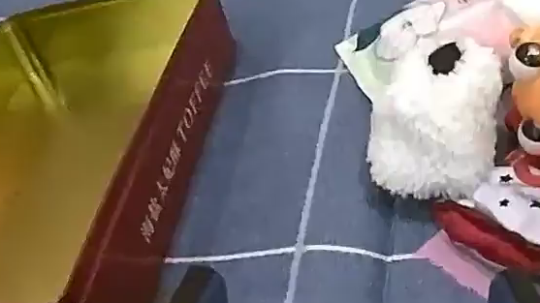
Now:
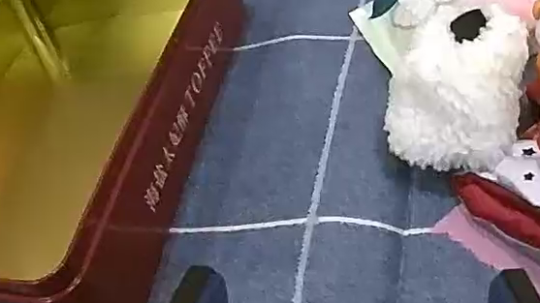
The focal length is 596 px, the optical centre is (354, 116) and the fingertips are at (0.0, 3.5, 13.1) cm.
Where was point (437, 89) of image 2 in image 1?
[415, 122]
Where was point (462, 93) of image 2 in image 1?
[439, 125]
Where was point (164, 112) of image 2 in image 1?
[157, 146]
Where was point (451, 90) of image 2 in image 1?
[427, 123]
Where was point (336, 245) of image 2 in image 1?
[323, 272]
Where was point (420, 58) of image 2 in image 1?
[398, 92]
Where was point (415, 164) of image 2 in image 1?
[396, 193]
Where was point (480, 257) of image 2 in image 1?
[460, 280]
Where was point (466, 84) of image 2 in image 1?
[442, 117]
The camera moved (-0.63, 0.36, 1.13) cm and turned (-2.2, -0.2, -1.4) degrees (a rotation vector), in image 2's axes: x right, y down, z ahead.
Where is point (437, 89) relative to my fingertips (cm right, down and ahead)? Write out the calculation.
In image 1: (415, 122)
Lens distortion: small
Without the rotation = (415, 122) rotated by (2.2, 0.2, 1.4) degrees = (417, 101)
Parallax in x = 417 - 437 = -20 px
Pixels from centre = 417 - 354 = 63 px
Depth = (focal length · move right - pixels from centre · move ahead) / parallax = (596 · (-0.63) - 63 · 1.13) / (-20) = (-375.48 - 71.19) / (-20) = -446.67 / (-20) = 22.3 cm
Right of the camera = (x - centre x) · depth / focal length = (437 - 354) · 22.3 / 596 = 3.1 cm
Down from the camera = (y - centre y) · depth / focal length = (89 - 116) · 22.3 / 596 = -1.0 cm
Offset = (right, down, depth) - fingertips = (3.1, -1.0, 22.3) - (0.0, 3.5, 13.1) = (3.1, -4.5, 9.2) cm
Would closing now pinch that exact spot? no
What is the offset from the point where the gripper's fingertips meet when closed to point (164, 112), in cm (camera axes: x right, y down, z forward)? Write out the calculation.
In image 1: (157, 146)
Lens distortion: small
Without the rotation = (157, 146) rotated by (2.2, 0.2, 1.4) degrees = (159, 118)
Parallax in y = 118 - 112 = 6 px, too small to triangulate
Depth by eye ≈ 24.8 cm
Right of the camera ≈ -8.2 cm
Down from the camera ≈ -0.2 cm
Offset = (right, down, depth) - fingertips = (-8.2, -0.2, 24.8) - (0.0, 3.5, 13.1) = (-8.2, -3.7, 11.7) cm
Would closing now pinch that exact spot? no
